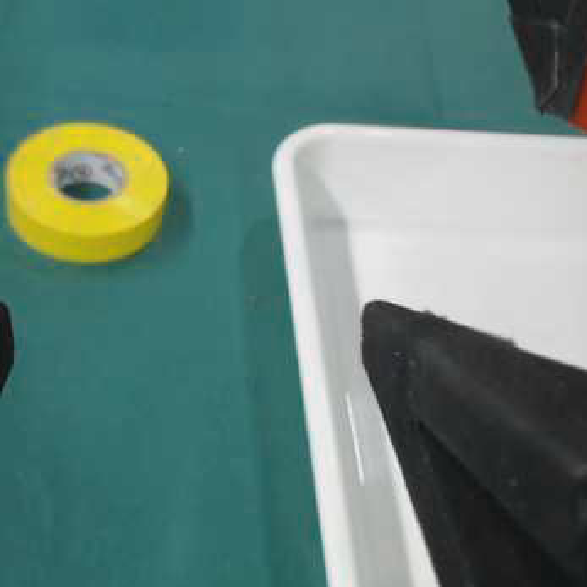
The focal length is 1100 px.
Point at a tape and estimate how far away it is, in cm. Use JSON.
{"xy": [87, 185], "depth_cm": 51.2}
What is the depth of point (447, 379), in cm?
11.9
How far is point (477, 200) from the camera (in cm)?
52.3
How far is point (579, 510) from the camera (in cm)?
8.7
